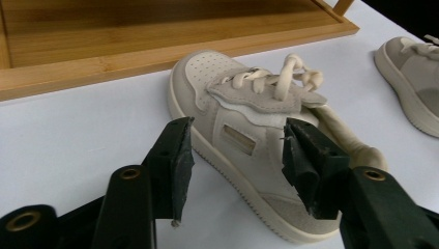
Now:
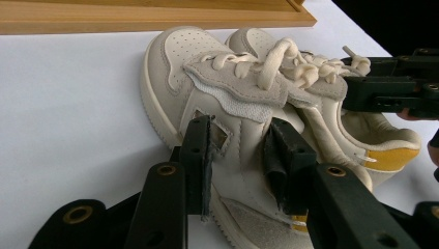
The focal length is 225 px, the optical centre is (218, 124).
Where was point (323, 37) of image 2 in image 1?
[366, 43]
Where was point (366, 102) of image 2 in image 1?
moved
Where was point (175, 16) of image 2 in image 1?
[244, 44]
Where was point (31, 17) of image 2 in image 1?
[155, 61]
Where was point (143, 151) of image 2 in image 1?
hidden
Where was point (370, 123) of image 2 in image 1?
moved
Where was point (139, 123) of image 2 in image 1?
hidden
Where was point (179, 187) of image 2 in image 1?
on the gripper
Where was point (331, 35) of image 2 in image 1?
[374, 39]
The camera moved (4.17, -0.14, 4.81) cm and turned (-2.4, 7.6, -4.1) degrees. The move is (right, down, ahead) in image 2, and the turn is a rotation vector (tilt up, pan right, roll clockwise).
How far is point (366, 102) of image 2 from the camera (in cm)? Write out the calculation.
In image 1: it moved, so can't triangulate
Depth by eye ≈ 14.4 cm
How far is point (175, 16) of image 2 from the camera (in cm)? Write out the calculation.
In image 1: (244, 44)
Lens distortion: small
With the camera's turn undone = (244, 44) rotated by (2.4, -7.6, 4.1) degrees = (220, 35)
Parallax in x = 220 - 175 = 45 px
Pixels from centre = 220 - 218 = 2 px
Depth = (focal length * move right - pixels from centre * move ahead) / parallax = (225 * 4.17 - 2 * 4.81) / 45 = (938.25 - 9.62) / 45 = 928.63 / 45 = 20.6 cm
